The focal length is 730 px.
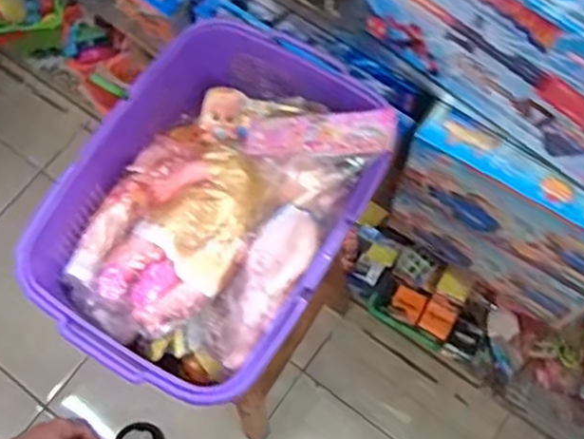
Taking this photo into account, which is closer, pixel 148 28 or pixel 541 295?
pixel 541 295

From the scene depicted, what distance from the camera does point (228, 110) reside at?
2.933 ft

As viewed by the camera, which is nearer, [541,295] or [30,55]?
[541,295]

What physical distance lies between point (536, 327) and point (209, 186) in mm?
776

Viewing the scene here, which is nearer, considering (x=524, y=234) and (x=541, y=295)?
(x=524, y=234)

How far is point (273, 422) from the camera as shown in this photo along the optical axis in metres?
1.51

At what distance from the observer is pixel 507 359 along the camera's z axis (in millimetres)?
1381

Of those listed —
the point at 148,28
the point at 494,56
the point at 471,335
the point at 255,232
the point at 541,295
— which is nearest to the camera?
the point at 494,56

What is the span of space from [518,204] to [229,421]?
35.54 inches

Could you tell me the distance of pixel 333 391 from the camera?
5.017 feet

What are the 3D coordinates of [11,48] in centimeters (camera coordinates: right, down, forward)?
(-64.7, -39.4, 164.4)

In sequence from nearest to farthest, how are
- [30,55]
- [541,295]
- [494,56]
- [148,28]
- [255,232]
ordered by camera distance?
[494,56] < [255,232] < [541,295] < [148,28] < [30,55]

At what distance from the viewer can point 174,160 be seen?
34.31 inches

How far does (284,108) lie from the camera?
89.9 centimetres

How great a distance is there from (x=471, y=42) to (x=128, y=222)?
1.366 feet

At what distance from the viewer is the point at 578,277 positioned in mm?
887

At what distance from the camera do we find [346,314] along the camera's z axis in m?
1.62

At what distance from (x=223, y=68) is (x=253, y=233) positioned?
218mm

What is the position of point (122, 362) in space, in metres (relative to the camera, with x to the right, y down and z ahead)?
(-0.170, 0.144, 0.725)

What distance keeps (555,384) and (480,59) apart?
2.874 ft

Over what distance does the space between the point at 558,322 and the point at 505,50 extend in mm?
438

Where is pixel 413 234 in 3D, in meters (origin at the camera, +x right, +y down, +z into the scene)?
(0.177, 0.021, 1.069)

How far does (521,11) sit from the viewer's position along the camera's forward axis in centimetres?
66.2
